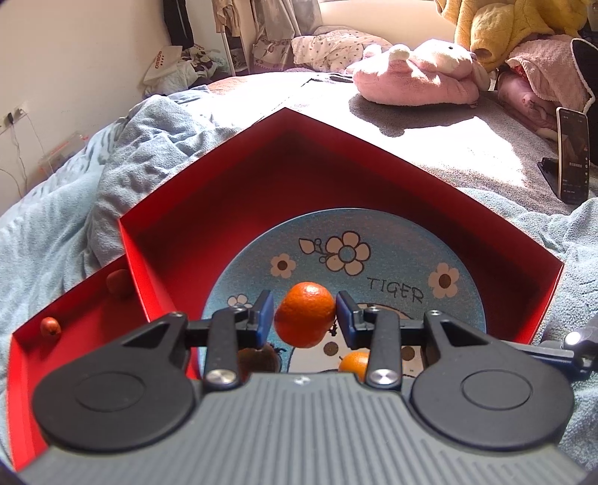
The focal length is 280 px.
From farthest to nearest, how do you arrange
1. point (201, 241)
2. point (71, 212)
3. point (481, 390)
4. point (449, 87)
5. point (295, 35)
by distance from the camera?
point (295, 35) > point (449, 87) > point (71, 212) > point (201, 241) > point (481, 390)

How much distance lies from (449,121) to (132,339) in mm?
700

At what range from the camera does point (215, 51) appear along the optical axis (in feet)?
5.899

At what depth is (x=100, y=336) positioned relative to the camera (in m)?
0.222

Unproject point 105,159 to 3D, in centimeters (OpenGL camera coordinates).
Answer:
(-56.7, 20.4, -63.4)

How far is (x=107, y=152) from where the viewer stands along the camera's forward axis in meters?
0.691

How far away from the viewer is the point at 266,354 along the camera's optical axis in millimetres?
165

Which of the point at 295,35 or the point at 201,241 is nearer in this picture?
the point at 201,241

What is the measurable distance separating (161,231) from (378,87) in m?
0.597

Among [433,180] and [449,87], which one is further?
[449,87]

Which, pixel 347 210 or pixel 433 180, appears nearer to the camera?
pixel 433 180

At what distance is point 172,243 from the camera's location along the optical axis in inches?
11.09

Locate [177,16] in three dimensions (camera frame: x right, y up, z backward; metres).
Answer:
(-1.001, 1.705, -1.549)

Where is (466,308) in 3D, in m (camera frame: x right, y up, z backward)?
(0.115, -0.055, -0.165)

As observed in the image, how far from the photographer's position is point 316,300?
0.131 meters

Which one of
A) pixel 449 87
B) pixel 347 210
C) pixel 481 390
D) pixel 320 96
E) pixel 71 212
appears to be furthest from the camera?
pixel 320 96

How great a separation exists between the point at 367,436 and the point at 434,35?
2008 mm

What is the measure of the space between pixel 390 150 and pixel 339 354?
1.322 ft

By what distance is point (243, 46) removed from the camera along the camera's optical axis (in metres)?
1.723

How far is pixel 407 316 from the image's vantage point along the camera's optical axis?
7.55 inches

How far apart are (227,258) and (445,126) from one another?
0.554 m

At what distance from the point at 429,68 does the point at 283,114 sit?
0.506m

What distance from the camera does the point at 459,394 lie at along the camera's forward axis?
0.049m
